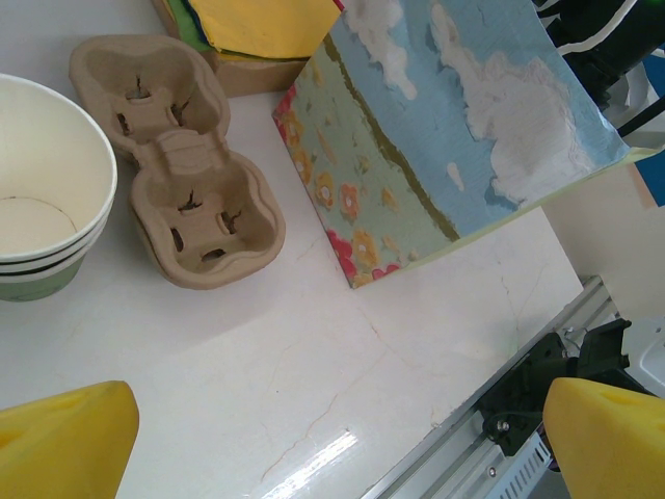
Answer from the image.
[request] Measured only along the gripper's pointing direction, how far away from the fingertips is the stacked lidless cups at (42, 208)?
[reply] 0.179 m
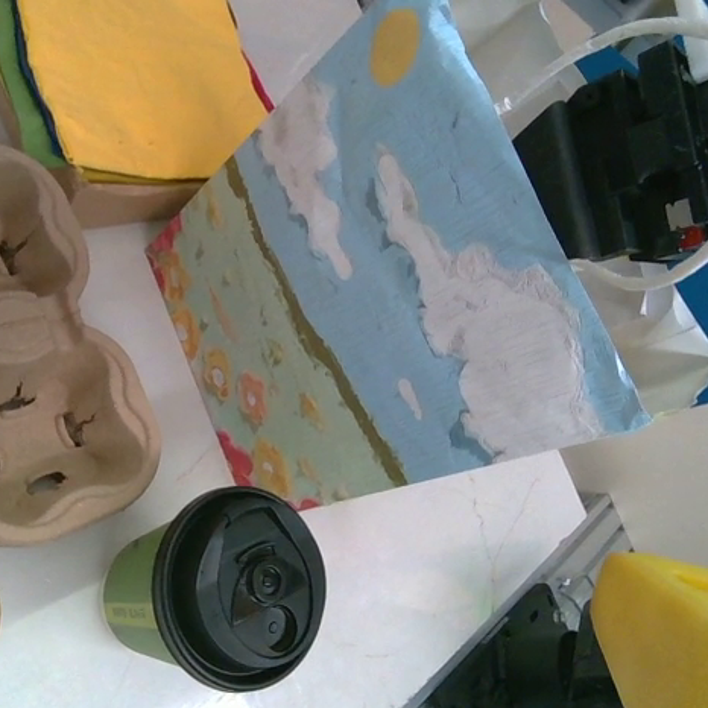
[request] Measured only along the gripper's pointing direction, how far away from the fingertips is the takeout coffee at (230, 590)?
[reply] 0.117 m
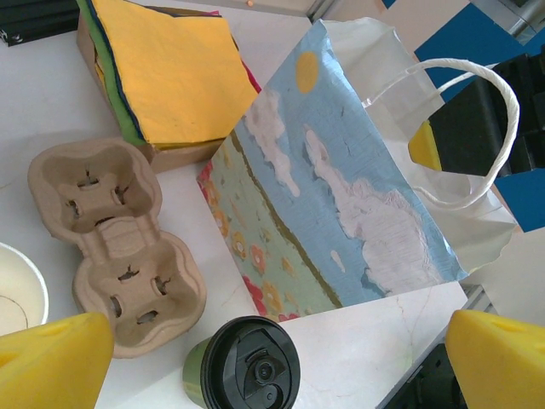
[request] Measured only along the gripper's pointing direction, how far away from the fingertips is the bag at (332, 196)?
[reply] 0.174 m
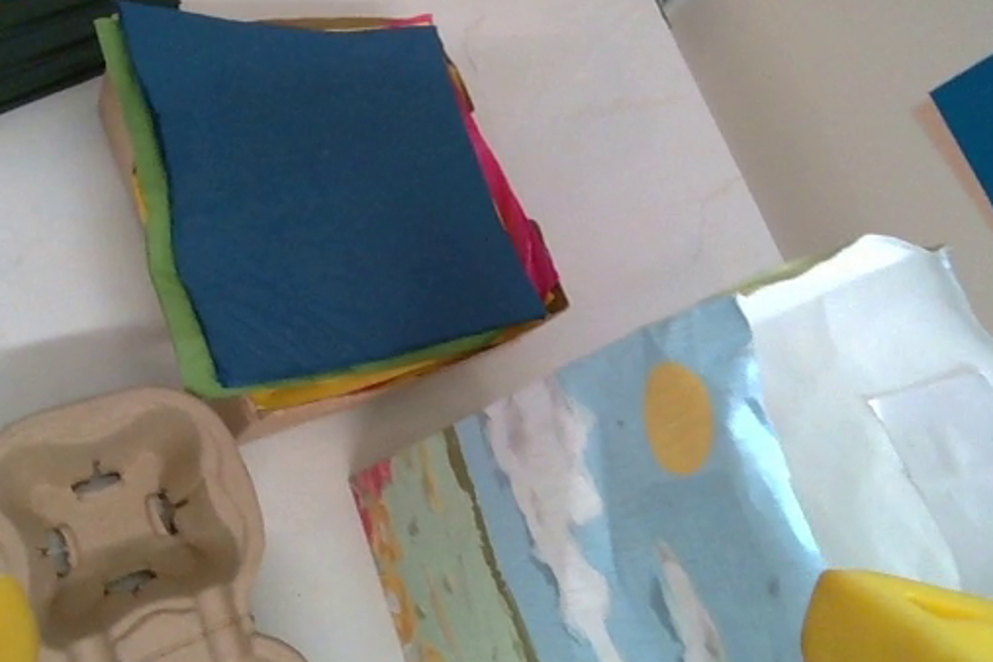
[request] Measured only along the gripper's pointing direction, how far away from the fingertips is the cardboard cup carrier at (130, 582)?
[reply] 0.185 m
